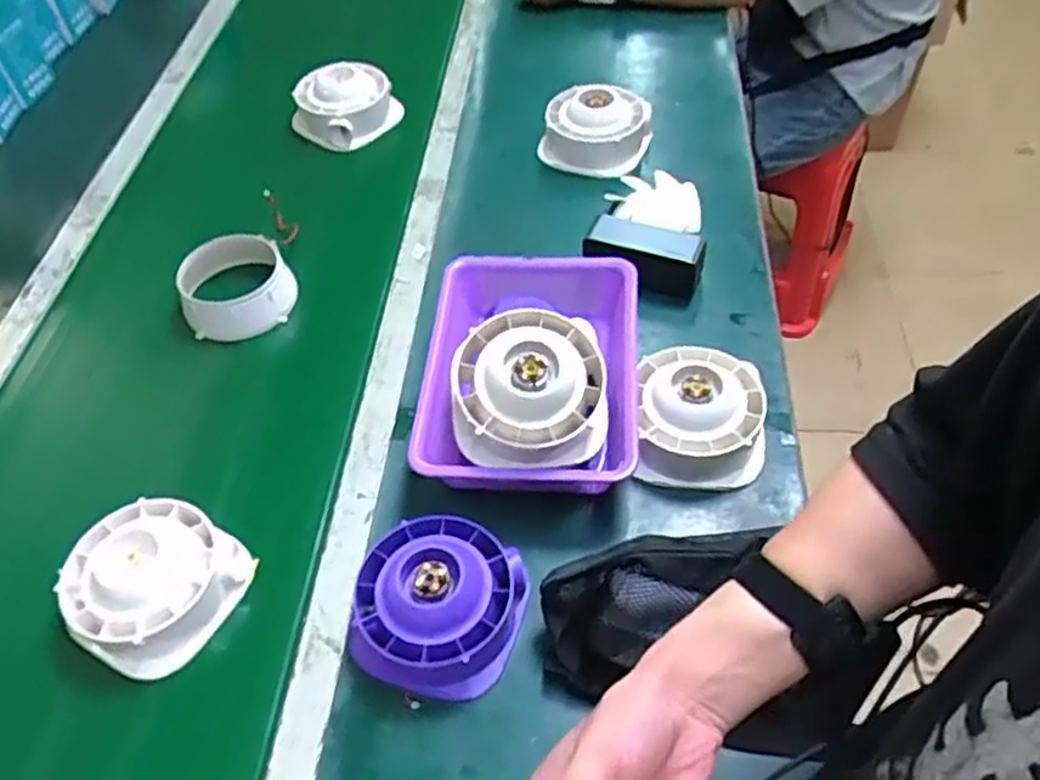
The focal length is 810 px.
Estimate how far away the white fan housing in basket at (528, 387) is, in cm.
71.4
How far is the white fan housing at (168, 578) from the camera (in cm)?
69.4
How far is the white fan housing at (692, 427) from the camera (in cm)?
76.6
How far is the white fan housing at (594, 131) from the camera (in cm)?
107.3
